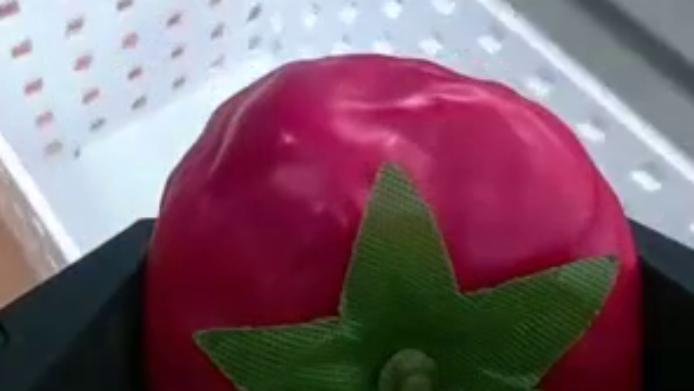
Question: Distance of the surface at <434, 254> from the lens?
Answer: Roughly 7.7 cm.

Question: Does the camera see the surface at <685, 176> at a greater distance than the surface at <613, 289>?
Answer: Yes.

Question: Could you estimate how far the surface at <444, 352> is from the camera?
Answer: Roughly 7.8 cm.

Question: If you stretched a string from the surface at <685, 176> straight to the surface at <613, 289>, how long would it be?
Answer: Roughly 13.2 cm.

